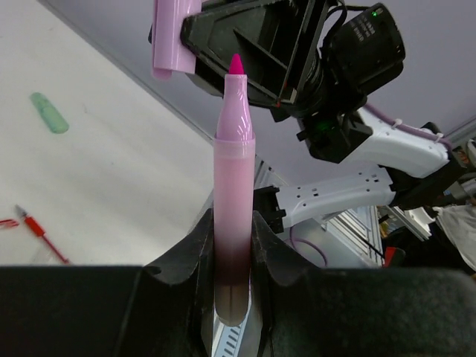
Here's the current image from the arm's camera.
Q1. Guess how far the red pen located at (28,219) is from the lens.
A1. Relative to the camera, the red pen located at (28,219) sits at a depth of 38.8 centimetres.

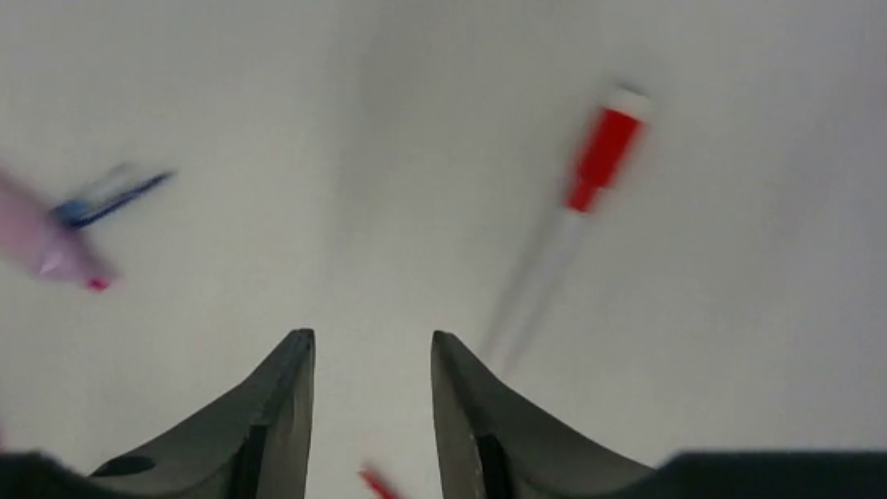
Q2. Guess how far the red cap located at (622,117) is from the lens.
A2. Relative to the camera, the red cap located at (622,117) sits at a depth of 20.3 centimetres.

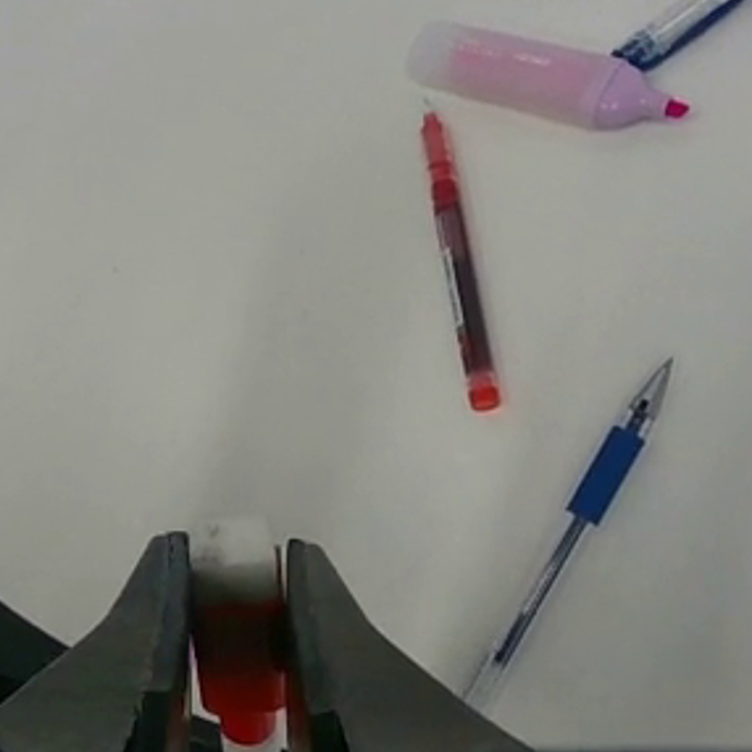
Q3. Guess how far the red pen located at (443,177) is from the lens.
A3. Relative to the camera, the red pen located at (443,177) sits at a depth of 36.0 centimetres.

